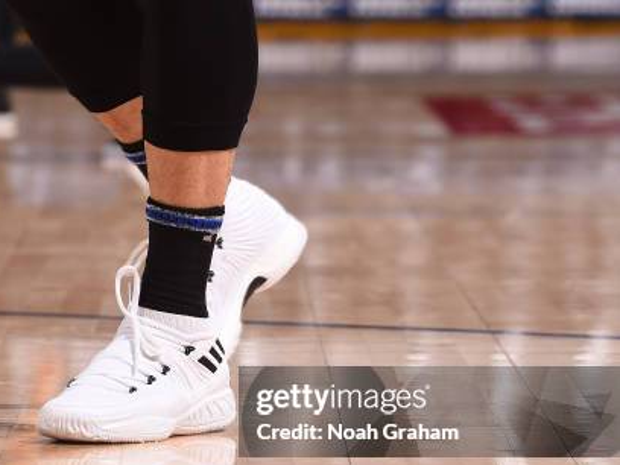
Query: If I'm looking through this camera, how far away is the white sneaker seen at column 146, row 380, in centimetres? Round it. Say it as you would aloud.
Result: three hundred twenty centimetres
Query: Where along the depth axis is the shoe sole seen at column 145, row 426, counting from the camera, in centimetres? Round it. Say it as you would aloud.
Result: three hundred sixteen centimetres
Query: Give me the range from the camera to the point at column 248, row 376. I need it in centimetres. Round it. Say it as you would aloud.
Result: three hundred forty-six centimetres
